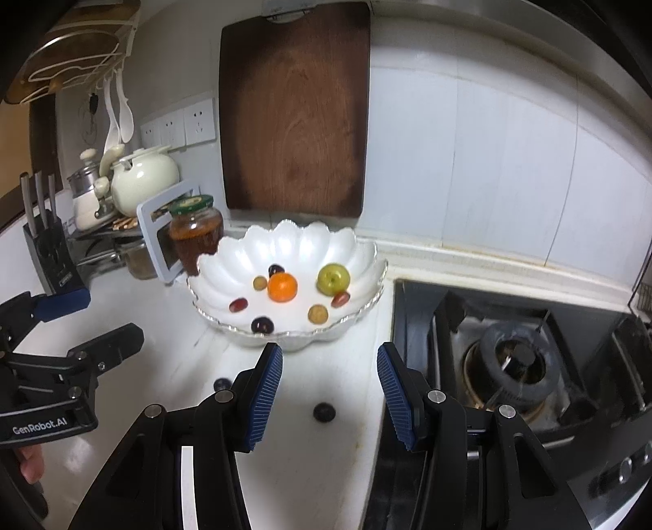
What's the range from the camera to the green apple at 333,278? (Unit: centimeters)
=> 35.8 centimeters from the camera.
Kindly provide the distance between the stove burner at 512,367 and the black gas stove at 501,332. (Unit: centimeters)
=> I'd say 5.0 centimeters.
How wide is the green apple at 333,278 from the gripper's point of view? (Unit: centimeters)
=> I'd say 5.0 centimeters.
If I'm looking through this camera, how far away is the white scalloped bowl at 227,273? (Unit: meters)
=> The camera is 0.396 meters from the white scalloped bowl at 227,273.
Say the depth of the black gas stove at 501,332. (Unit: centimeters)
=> It's about 25.2 centimeters away.
